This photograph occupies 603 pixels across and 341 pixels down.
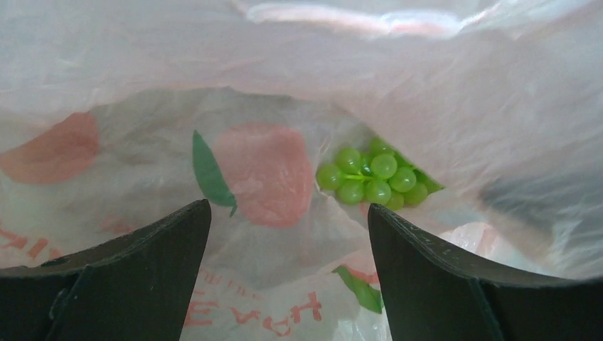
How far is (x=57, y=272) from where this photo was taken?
56 millimetres

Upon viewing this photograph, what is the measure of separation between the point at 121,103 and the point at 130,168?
35mm

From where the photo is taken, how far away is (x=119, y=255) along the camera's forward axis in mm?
77

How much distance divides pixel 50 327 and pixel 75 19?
6.34 inches

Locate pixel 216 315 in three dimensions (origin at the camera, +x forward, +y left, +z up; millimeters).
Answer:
(178, 49, -83)

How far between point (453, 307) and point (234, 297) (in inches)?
5.64

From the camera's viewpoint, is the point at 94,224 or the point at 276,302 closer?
the point at 94,224

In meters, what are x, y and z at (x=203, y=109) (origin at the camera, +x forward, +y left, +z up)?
(0.183, 0.058, 0.038)

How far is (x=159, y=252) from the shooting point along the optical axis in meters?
0.092

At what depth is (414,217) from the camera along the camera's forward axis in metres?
0.235

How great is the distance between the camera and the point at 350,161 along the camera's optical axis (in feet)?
0.731

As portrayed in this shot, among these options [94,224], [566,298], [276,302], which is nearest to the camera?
[566,298]

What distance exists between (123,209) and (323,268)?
13.3 centimetres

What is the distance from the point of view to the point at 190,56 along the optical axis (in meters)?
0.182

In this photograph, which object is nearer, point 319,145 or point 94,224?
point 94,224

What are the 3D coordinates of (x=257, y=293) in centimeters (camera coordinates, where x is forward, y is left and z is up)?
(19.1, 2.7, -7.5)

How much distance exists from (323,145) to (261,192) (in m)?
0.059

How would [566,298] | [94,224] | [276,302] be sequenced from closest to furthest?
1. [566,298]
2. [94,224]
3. [276,302]

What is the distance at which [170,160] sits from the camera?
0.172 m

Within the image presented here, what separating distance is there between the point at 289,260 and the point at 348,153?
0.087 m

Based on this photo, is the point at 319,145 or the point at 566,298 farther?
the point at 319,145

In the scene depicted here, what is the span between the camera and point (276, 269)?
0.655ft

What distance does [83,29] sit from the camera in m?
0.155
